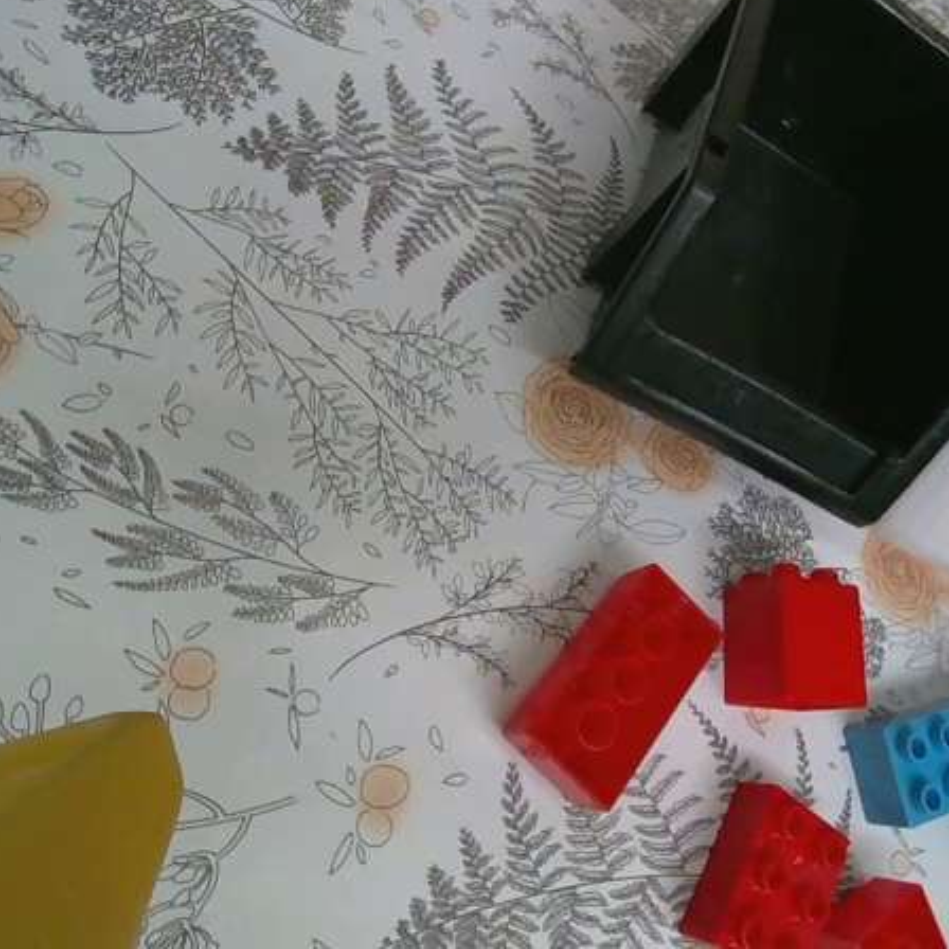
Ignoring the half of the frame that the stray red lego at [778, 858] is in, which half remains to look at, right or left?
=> Left
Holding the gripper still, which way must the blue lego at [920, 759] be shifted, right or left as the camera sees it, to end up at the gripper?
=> Left
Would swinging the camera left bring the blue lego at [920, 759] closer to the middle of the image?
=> No
